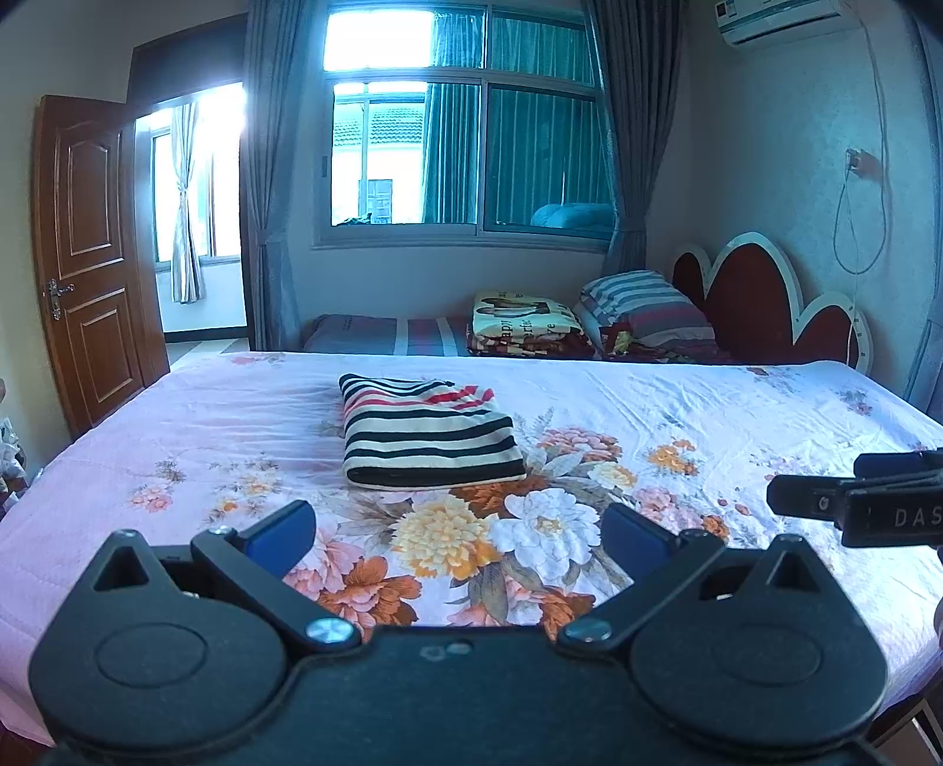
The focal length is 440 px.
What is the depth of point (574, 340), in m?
1.724
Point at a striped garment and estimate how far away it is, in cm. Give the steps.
Position in the image: (414, 435)
Endpoints: (345, 430), (513, 436)
Size in the image = √((513 − 345)² + (436 − 430)²) = 168 px
Actual size ≈ 18.4 cm
Depth = focal length × actual size / size in the image = 440 × 18.4 / 168 = 48.2 cm
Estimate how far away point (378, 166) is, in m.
2.121
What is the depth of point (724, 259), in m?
1.819
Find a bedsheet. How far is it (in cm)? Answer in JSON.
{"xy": [234, 437], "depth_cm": 50.6}
